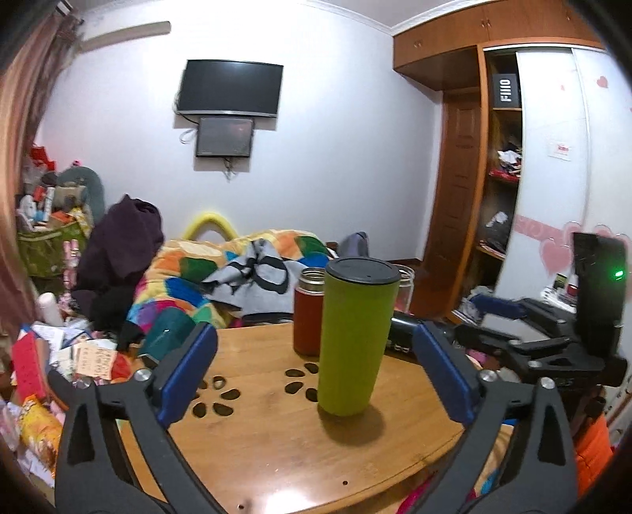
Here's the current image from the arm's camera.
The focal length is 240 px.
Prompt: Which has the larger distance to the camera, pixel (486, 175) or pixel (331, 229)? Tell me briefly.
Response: Pixel (331, 229), I'd say.

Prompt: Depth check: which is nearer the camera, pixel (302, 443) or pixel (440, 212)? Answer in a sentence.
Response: Pixel (302, 443) is in front.

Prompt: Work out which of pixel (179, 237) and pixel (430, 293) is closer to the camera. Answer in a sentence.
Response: Pixel (179, 237) is nearer the lens.

